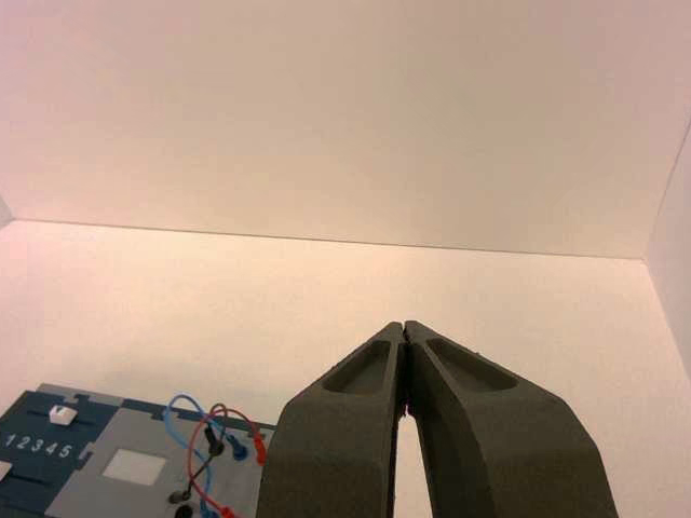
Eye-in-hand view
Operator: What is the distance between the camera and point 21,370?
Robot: 0.616 m
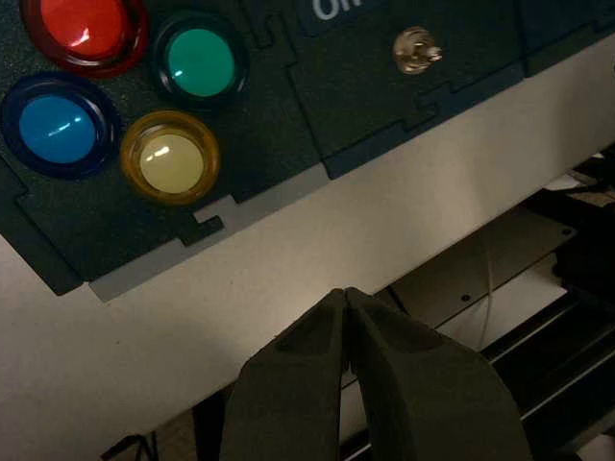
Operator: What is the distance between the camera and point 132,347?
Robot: 0.263 m
